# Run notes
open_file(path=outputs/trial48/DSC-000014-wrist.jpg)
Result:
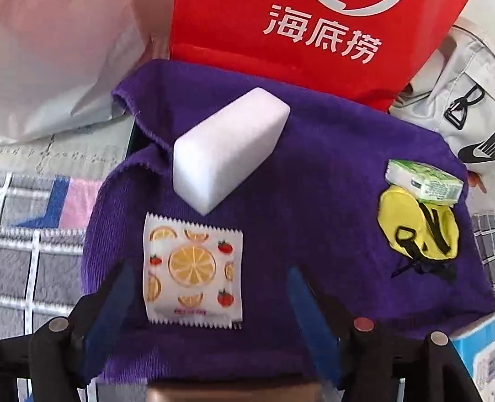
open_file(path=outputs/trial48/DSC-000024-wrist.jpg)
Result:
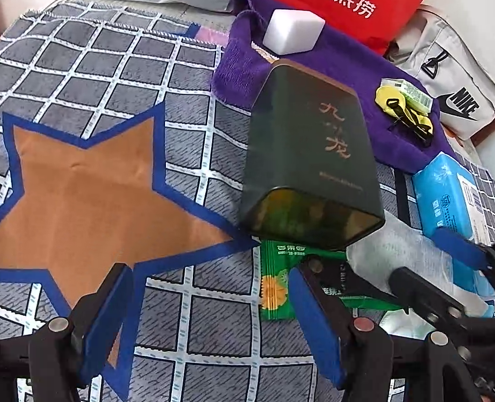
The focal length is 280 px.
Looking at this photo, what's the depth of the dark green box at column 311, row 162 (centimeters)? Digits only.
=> 14.8
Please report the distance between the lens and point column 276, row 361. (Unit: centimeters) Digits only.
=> 14.9
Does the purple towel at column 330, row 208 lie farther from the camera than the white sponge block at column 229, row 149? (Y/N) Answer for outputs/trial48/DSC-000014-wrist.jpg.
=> Y
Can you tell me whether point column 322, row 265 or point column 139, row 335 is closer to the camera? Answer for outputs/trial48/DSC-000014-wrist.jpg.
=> point column 139, row 335
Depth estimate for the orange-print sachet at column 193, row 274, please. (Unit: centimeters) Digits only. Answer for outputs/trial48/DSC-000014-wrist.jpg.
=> 15.8
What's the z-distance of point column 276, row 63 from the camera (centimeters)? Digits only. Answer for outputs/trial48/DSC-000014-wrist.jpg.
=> 20.5
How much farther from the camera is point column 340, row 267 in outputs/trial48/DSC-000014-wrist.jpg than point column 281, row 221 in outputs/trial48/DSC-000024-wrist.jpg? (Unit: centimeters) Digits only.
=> 3.1
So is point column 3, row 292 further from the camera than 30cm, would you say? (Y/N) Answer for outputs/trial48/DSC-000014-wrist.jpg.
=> N
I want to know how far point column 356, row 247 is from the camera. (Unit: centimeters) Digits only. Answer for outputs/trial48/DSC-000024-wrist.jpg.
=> 18.3
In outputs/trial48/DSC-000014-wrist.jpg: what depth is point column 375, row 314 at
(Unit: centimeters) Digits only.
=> 18.9
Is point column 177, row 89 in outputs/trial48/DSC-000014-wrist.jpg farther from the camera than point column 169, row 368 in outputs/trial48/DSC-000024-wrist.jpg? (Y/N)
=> Y
